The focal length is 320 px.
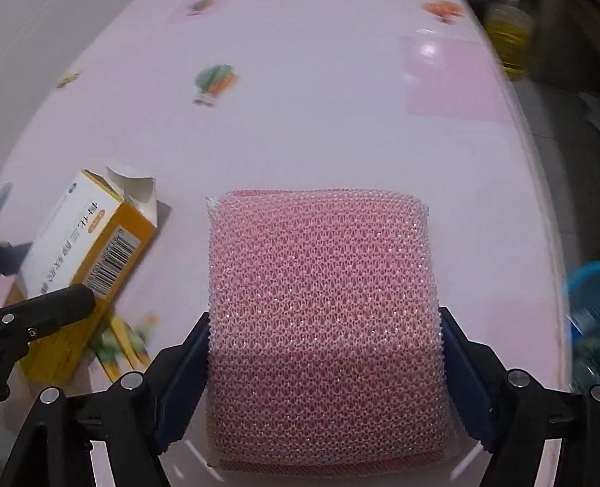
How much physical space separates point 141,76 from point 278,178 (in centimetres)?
22.7

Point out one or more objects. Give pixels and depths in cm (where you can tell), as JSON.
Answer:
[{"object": "box", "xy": [88, 250], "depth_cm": 13.4}, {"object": "yellow bottle", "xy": [508, 38], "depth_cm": 64.4}, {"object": "pink mesh sponge", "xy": [326, 327]}, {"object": "pink table", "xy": [326, 100], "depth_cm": 18.7}]

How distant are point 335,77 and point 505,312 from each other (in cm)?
17.7

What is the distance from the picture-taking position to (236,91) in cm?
21.2

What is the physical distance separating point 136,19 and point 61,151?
11.77 inches

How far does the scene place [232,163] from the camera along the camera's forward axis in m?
0.181

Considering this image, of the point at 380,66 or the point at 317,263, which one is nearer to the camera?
the point at 317,263

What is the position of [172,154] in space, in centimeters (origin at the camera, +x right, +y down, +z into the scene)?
(-8.7, -5.9, 19.8)

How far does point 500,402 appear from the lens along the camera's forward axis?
6.1cm

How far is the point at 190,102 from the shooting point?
22.1cm

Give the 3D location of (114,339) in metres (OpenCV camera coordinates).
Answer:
(-0.104, 0.053, 0.150)

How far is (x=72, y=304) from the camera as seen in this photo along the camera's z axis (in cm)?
12.4

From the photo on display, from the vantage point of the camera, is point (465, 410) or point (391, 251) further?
point (391, 251)

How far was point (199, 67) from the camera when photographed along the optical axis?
0.796 ft

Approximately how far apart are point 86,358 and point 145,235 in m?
0.085

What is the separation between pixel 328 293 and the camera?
10.2 cm

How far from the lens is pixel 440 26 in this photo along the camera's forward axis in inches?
8.05

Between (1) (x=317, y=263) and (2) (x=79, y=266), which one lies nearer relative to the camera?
(1) (x=317, y=263)
